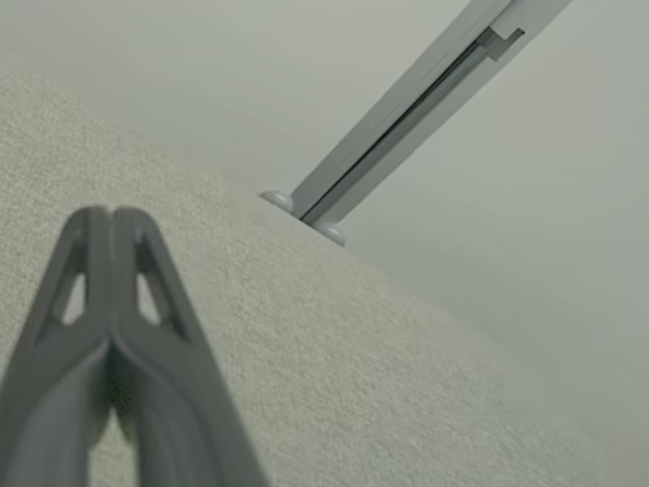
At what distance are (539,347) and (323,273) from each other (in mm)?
574

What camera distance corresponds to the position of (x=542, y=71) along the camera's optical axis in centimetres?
74.4

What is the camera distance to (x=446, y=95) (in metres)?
0.75

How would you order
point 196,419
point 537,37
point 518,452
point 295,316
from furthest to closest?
point 537,37, point 518,452, point 295,316, point 196,419

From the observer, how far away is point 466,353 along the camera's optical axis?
493 millimetres

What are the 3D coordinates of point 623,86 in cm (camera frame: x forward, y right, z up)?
(76.0, 27.3, 15.0)

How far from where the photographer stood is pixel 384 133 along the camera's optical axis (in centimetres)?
77.3

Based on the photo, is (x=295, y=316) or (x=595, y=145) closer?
(x=295, y=316)

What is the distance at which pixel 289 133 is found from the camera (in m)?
0.76

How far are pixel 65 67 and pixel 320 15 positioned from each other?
0.26m

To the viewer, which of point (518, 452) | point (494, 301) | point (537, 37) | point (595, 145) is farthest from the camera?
point (494, 301)

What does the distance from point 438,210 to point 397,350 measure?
0.42 metres

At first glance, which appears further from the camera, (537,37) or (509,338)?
(509,338)

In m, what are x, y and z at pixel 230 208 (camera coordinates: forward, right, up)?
(0.427, -0.054, 0.020)

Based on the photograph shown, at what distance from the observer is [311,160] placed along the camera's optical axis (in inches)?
30.56

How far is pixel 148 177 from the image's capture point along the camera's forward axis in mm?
386

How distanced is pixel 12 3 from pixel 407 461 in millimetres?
552

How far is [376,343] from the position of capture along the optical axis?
41.5 centimetres

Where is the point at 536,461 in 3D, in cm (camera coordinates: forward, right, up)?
(44.2, 10.9, -11.6)

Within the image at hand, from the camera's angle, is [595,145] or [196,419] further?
[595,145]

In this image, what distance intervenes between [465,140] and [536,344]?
11.62 inches

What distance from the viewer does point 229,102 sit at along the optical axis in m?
0.73

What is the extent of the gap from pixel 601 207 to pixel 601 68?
159 millimetres
